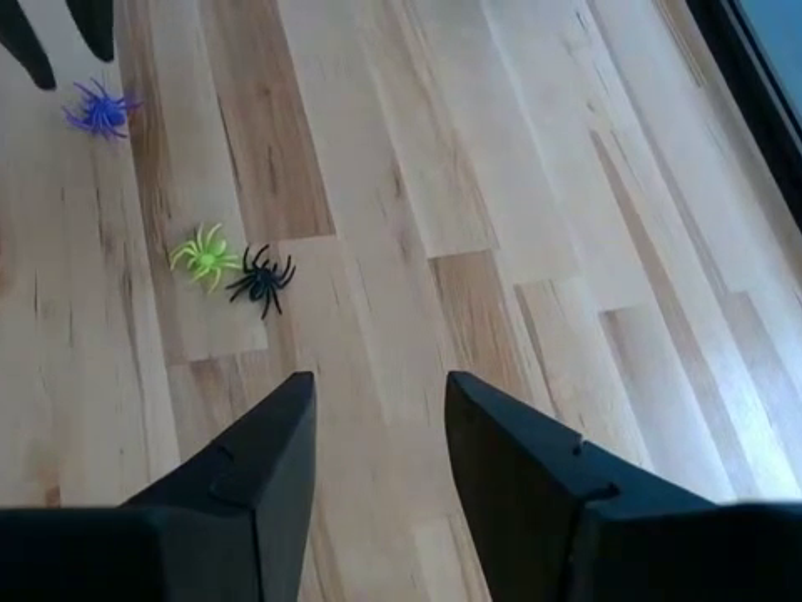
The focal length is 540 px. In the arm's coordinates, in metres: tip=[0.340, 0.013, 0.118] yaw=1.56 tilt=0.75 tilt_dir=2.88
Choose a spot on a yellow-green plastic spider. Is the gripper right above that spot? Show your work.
Yellow-green plastic spider: at (206, 251)
Where the gripper would land: (293, 450)
Gap right in the image ~ -0.044 m
Gap up in the image ~ 0.087 m
Image right, in the arm's axes = (cos(yaw), sin(yaw)) = (cos(1.56), sin(1.56)) = (0.011, 1.000)
Image up, in the arm's axes = (-sin(yaw), cos(yaw)) = (-1.000, 0.011)
Move = gap right * image right + gap up * image up = -0.044 * (0.011, 1.000) + 0.087 * (-1.000, 0.011) = (-0.087, -0.043) m
Goal = tip + move = (0.340, 0.013) + (-0.087, -0.043) = (0.253, -0.030) m
Distance to move = sqrt((-0.087)**2 + (-0.043)**2) = 0.097 m
Lined up (within 0.02 m)? 0.097 >= 0.02, so no
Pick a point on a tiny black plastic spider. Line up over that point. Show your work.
Tiny black plastic spider: at (266, 281)
Where the gripper would land: (293, 450)
Gap right in the image ~ -0.016 m
Gap up in the image ~ 0.075 m
Image right, in the arm's axes = (cos(yaw), sin(yaw)) = (cos(1.56), sin(1.56)) = (0.011, 1.000)
Image up, in the arm's axes = (-sin(yaw), cos(yaw)) = (-1.000, 0.011)
Move = gap right * image right + gap up * image up = -0.016 * (0.011, 1.000) + 0.075 * (-1.000, 0.011) = (-0.075, -0.015) m
Goal = tip + move = (0.340, 0.013) + (-0.075, -0.015) = (0.265, -0.002) m
Distance to move = sqrt((-0.075)**2 + (-0.015)**2) = 0.076 m
Lined up to begin with (within 0.02 m)? 0.076 >= 0.02, so no
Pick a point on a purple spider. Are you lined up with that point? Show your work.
Purple spider: at (106, 109)
Where the gripper would land: (293, 450)
Gap right in the image ~ -0.097 m
Gap up in the image ~ 0.153 m
Image right, in the arm's axes = (cos(yaw), sin(yaw)) = (cos(1.56), sin(1.56)) = (0.011, 1.000)
Image up, in the arm's axes = (-sin(yaw), cos(yaw)) = (-1.000, 0.011)
Move = gap right * image right + gap up * image up = -0.097 * (0.011, 1.000) + 0.153 * (-1.000, 0.011) = (-0.154, -0.095) m
Goal = tip + move = (0.340, 0.013) + (-0.154, -0.095) = (0.186, -0.082) m
Distance to move = sqrt((-0.154)**2 + (-0.095)**2) = 0.181 m
Lined up (within 0.02 m)? 0.181 >= 0.02, so no
